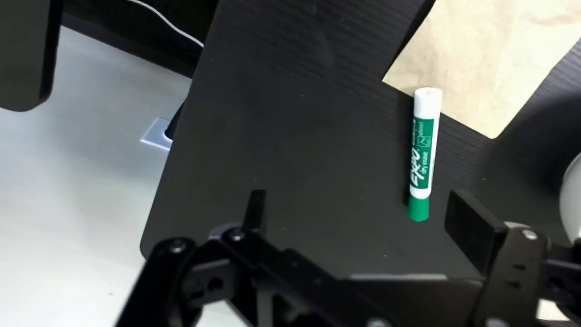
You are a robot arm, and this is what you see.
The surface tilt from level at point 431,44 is 5°.
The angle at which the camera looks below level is 57°.
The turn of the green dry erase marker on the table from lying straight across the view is 83°.
